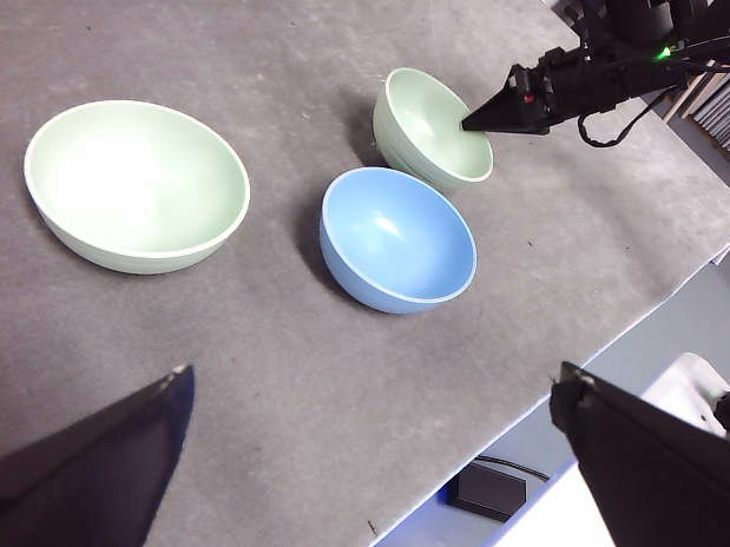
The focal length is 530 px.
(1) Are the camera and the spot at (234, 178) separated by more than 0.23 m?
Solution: Yes.
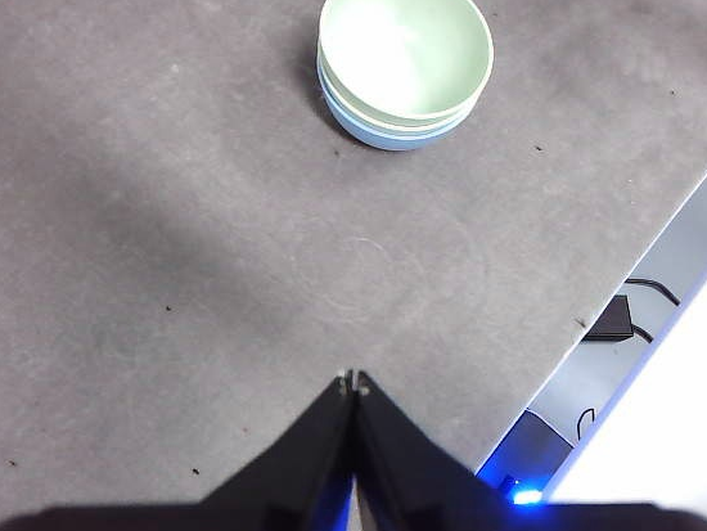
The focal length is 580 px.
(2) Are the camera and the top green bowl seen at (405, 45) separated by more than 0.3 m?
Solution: Yes.
